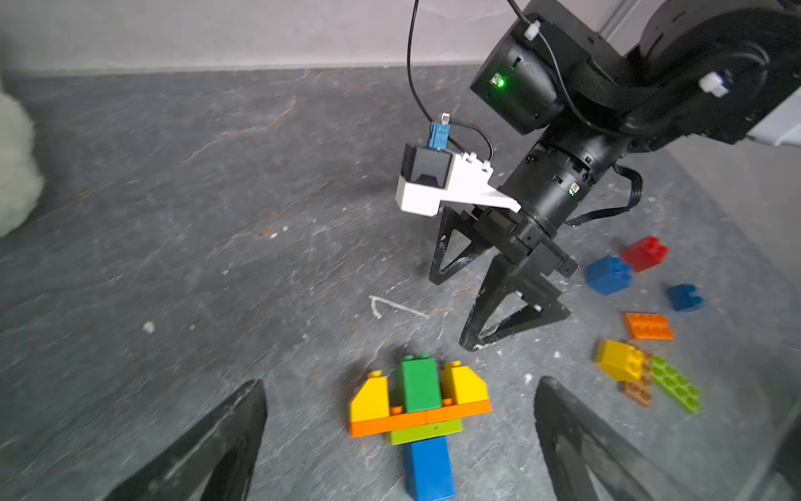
Prompt: With y pointing up, when moving the mouse from the green square brick near (x=418, y=374) to the glossy blue brick near (x=682, y=294), is the vertical offset positive or negative?
Response: positive

Prompt: If depth keying removed only the more distant of the glossy blue brick near (x=682, y=294) and the green square brick near (x=418, y=374), would the green square brick near (x=418, y=374) stay in the picture?
Response: yes

Prompt: For a loop over y counting down from height-1 in top-left-origin pixel coordinates, which is reached first, the green square brick near (x=418, y=374) or the glossy blue brick near (x=682, y=294)?
Response: the green square brick

Prompt: Trading the positions of the glossy blue brick near (x=682, y=294) and the green square brick near (x=418, y=374), which of them, the glossy blue brick near (x=682, y=294) or the green square brick near (x=418, y=374), moves to the left?
Response: the glossy blue brick

Prompt: Reading the image from its left edge, does the glossy blue brick near (x=682, y=294) come later than the green square brick near (x=418, y=374)?
Response: yes

Prompt: Would an on-camera flash light the green square brick near (x=418, y=374) more strongly than the glossy blue brick near (x=682, y=294)?
Response: yes

